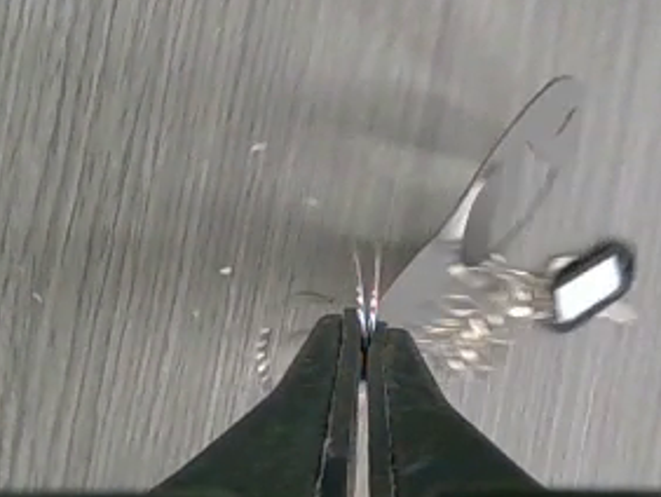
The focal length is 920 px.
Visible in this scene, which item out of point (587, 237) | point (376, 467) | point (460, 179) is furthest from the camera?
point (587, 237)

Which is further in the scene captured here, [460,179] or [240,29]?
[460,179]

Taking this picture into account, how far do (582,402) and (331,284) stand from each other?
0.123m

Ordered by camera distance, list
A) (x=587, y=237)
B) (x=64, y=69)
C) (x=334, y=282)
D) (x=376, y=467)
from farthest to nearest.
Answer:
(x=587, y=237)
(x=334, y=282)
(x=64, y=69)
(x=376, y=467)

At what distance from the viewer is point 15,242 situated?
0.220m

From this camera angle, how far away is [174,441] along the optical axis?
0.248m

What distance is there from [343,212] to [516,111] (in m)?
0.075

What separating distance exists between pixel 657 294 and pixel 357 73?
162mm

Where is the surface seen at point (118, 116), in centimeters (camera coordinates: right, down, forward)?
(-5.2, -3.3, 23.0)

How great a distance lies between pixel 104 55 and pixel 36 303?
0.062 metres

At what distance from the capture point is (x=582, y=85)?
315mm

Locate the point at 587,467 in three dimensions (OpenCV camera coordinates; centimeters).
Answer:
(9.6, 8.2, 34.0)

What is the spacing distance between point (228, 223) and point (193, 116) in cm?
3.0

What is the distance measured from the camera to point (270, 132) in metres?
0.253

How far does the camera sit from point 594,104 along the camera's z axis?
320 mm

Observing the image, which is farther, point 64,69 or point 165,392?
point 165,392

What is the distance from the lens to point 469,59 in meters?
0.287

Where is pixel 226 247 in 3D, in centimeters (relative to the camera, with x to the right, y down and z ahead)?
(-2.8, 0.0, 24.9)

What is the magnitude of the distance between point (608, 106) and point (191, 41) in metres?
0.161

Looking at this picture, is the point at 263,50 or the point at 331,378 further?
the point at 263,50

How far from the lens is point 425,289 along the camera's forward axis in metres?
0.282

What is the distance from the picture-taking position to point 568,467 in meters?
0.334

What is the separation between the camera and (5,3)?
212 mm
